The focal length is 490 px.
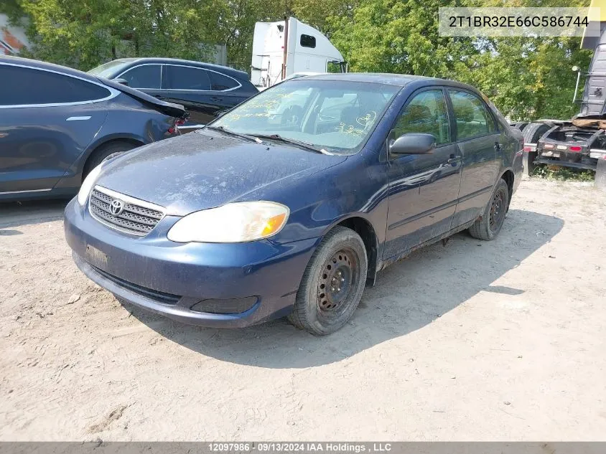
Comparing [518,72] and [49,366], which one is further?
[518,72]

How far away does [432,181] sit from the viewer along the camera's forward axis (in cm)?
409

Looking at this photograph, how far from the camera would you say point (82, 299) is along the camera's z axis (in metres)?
3.58

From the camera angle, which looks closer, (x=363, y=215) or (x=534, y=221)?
(x=363, y=215)

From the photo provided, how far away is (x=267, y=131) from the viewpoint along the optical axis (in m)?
3.93

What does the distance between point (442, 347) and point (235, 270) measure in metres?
1.58

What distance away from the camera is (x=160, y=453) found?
2254 millimetres

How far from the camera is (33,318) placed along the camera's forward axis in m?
3.29

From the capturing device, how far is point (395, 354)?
10.5 feet

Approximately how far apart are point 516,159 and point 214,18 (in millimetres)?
18428

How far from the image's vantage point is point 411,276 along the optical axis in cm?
451

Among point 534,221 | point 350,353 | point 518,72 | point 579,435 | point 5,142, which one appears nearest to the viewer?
point 579,435

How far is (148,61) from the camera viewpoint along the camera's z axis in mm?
8111

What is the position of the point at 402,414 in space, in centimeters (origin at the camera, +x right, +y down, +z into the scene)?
(53, 100, 264)

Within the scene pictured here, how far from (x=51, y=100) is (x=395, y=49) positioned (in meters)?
15.5

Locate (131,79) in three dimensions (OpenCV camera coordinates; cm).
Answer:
(-275, -237, 792)

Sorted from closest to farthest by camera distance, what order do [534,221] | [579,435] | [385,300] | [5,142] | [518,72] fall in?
[579,435], [385,300], [5,142], [534,221], [518,72]

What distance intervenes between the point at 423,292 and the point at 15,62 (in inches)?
186

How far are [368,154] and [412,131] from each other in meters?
0.65

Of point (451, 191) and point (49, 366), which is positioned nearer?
point (49, 366)

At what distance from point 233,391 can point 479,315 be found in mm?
2102

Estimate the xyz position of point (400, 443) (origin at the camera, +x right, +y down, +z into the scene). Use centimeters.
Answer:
(48, 107, 244)

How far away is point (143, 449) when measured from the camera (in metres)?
2.27
